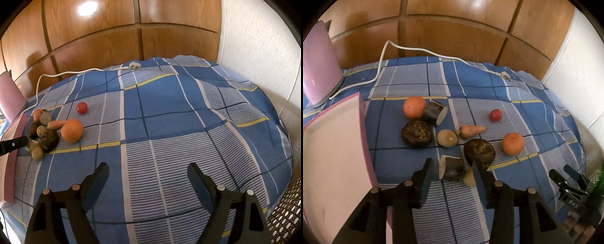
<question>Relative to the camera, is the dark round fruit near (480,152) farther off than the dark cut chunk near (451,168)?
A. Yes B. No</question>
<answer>A. Yes</answer>
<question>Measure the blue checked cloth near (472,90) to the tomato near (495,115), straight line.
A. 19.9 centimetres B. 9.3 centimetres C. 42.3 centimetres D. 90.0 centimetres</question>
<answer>B. 9.3 centimetres</answer>
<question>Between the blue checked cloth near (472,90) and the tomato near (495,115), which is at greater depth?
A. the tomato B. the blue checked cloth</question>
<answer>B. the blue checked cloth</answer>
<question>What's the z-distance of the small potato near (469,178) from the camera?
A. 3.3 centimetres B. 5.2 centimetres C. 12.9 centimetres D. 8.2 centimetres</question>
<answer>C. 12.9 centimetres</answer>
